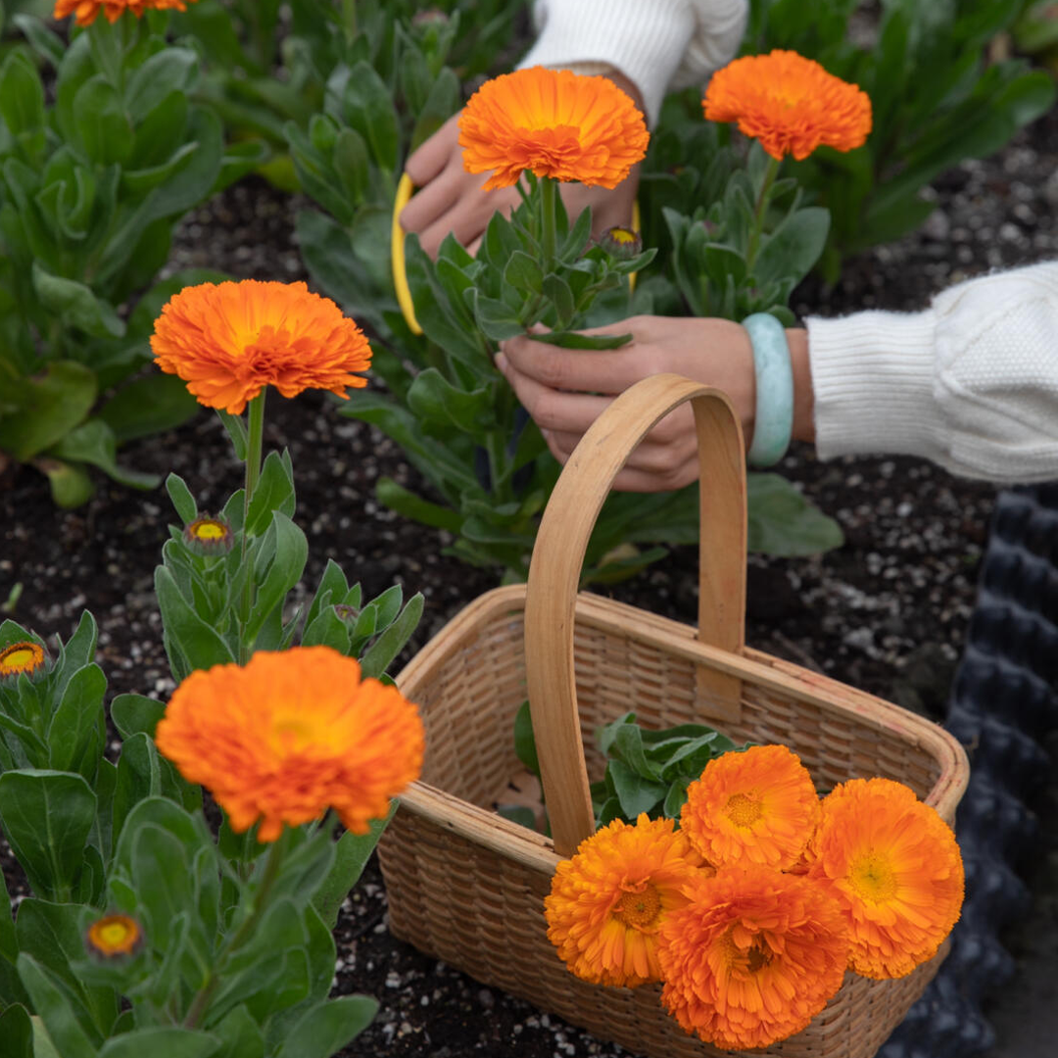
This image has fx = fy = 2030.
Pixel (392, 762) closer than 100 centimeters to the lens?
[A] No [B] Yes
[B]
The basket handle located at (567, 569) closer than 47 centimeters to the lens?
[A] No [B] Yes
[A]
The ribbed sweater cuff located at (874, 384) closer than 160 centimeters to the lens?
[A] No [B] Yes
[B]
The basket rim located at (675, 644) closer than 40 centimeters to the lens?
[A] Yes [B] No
[B]
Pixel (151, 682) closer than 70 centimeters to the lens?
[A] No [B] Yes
[A]
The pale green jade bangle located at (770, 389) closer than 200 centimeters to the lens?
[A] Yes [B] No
[A]
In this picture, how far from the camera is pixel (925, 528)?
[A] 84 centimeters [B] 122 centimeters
[B]
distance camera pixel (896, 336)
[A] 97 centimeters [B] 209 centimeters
[A]
